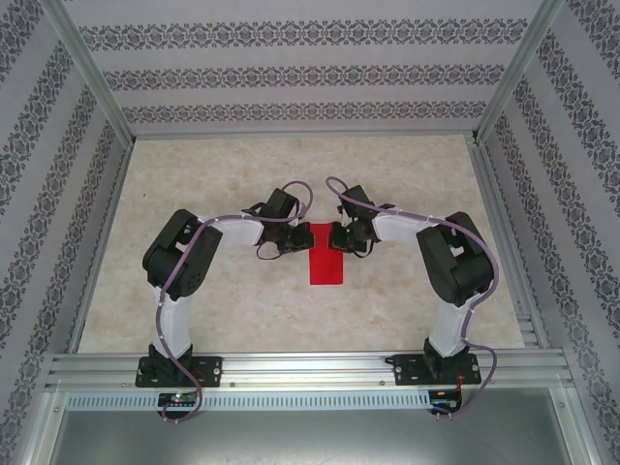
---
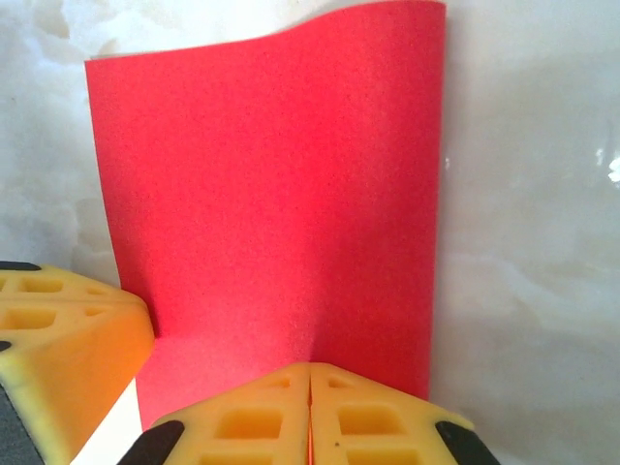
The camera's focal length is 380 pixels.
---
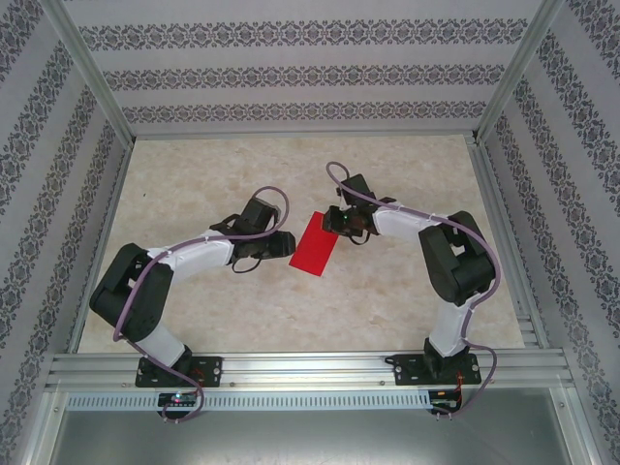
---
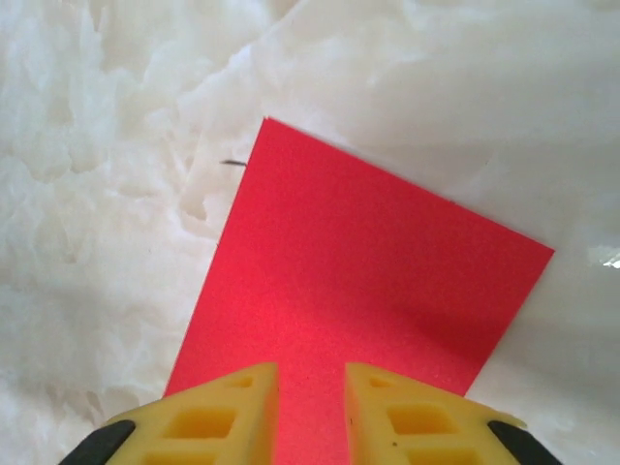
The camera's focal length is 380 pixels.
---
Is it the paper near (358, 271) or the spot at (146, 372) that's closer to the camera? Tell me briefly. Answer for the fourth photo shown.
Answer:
the paper near (358, 271)
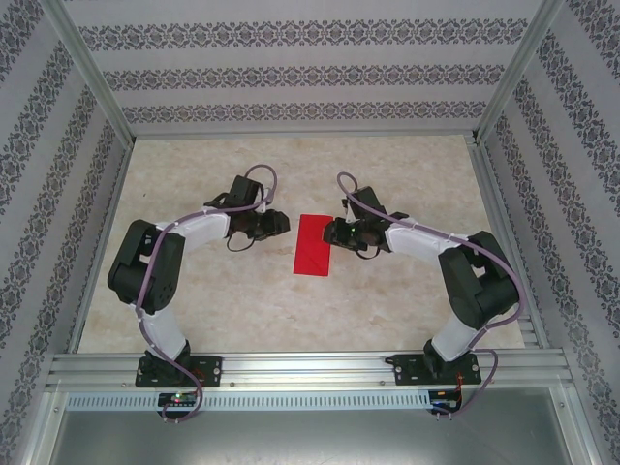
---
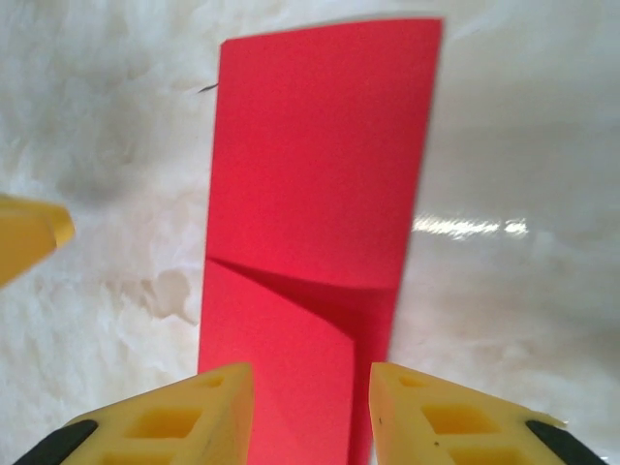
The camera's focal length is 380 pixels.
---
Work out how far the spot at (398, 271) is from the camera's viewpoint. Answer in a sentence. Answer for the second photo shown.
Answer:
That's 3.0 in.
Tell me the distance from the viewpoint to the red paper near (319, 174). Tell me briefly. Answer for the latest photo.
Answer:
Maybe 5.7 in.
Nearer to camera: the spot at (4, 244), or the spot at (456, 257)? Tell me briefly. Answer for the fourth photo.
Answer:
Closer: the spot at (456, 257)
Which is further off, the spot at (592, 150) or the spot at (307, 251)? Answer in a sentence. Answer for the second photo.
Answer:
It's the spot at (307, 251).
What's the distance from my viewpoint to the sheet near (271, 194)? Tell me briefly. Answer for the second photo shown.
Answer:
3.4 in.
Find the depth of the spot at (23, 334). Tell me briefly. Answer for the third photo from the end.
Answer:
Approximately 8.2 in.
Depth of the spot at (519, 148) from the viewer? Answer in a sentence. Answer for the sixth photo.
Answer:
Its depth is about 4.3 in.
